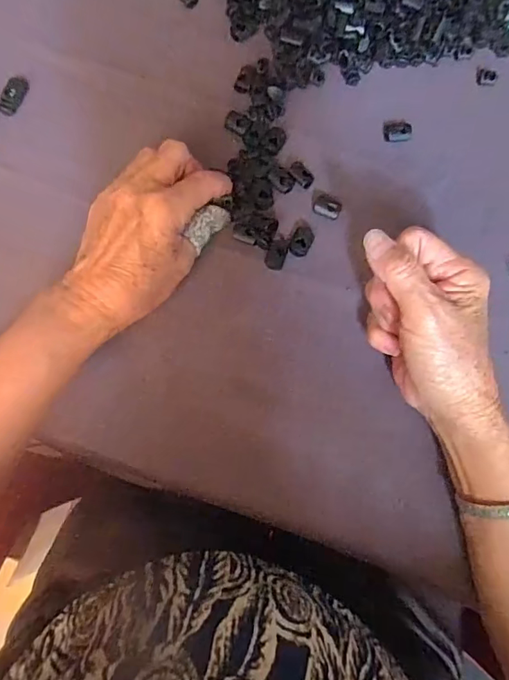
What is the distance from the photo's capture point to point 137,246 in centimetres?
29.3

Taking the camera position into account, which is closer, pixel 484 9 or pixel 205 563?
pixel 205 563

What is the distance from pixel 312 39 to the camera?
0.387m

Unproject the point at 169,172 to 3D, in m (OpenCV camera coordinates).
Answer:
(-0.055, -0.109, 0.314)

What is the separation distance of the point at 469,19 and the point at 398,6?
2.46 inches

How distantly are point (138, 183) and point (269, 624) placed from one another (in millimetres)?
283

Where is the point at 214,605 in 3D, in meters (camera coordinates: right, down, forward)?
(-0.025, 0.167, 0.306)

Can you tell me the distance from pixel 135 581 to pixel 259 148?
32.9 cm

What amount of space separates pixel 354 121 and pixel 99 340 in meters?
0.269

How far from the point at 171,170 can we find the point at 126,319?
0.102 metres

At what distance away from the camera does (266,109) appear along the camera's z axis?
15.00 inches

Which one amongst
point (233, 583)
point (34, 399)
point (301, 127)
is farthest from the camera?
point (301, 127)

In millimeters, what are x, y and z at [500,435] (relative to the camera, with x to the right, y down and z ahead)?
(140, 54, 275)

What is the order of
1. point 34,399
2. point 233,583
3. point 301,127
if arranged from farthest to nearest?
point 301,127
point 233,583
point 34,399

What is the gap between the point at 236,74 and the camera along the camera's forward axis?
1.281 feet

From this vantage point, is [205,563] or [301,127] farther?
[301,127]

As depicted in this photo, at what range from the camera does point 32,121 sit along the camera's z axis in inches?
14.63

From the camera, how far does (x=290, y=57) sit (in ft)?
1.267

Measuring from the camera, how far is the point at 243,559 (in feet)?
1.172

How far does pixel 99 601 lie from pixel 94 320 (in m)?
0.192

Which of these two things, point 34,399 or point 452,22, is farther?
point 452,22

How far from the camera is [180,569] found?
0.340 meters

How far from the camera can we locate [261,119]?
379 millimetres
